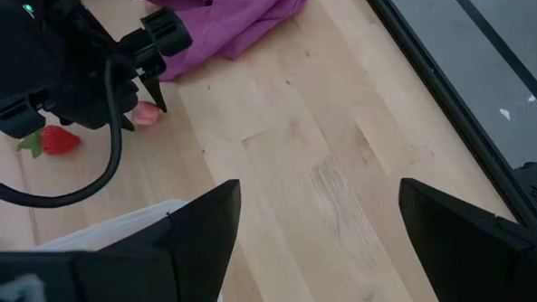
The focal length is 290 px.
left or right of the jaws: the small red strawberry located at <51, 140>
left
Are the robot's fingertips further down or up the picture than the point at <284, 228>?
up
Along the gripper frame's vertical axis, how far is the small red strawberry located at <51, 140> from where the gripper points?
down 56 millimetres
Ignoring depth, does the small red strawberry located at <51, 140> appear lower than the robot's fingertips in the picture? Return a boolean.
false
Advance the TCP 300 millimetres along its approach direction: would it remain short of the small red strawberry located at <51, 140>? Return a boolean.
false
